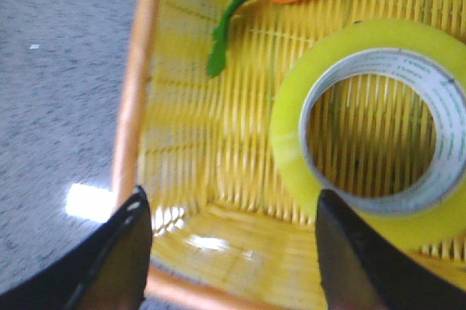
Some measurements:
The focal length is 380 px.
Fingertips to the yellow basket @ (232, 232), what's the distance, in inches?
The separation between the fingertips and the yellow basket @ (232, 232) measures 4.6 inches.
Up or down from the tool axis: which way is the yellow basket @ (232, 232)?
In the gripper frame, pointing straight at the yellow basket @ (232, 232) requires the gripper to move down.
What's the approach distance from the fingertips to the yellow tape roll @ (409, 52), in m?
The forward offset of the yellow tape roll @ (409, 52) from the gripper's fingertips along the tool axis is 0.098 metres.
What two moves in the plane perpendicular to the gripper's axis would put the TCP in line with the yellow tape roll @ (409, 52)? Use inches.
The sideways and vertical offset from the gripper's axis to the yellow tape roll @ (409, 52) is 3.7 inches right and 1.2 inches up.
